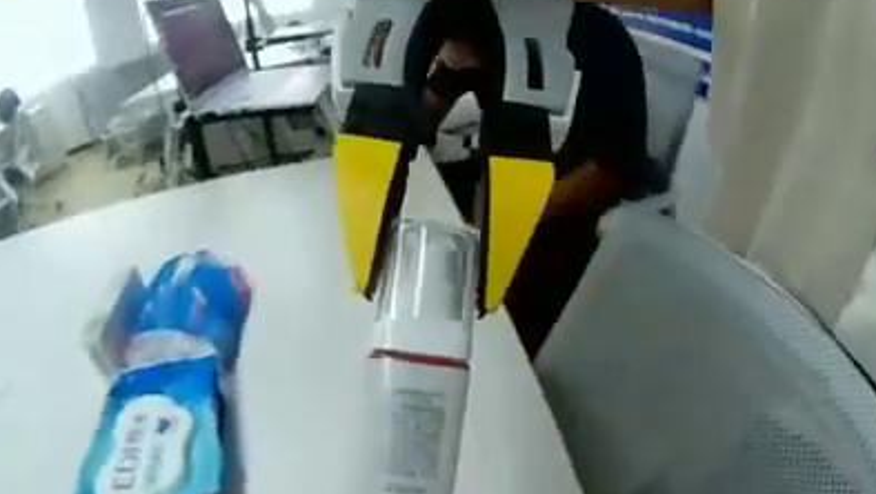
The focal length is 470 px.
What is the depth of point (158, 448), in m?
0.303
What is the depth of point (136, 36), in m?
3.541
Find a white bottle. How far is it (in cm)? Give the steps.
Pixel: (414, 394)
Edge pixels: (362, 427), (459, 440)
Size in the image = sqrt((459 - 362)**2 + (440 - 427)**2) = 98 px
True size ~ 2.5 cm
Distance from the camera = focal length * true size / size in the image = 470 * 2.5 / 98 = 12.0 cm
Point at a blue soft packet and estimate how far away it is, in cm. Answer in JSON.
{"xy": [154, 468], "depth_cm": 28.8}
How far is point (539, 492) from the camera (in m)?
0.294
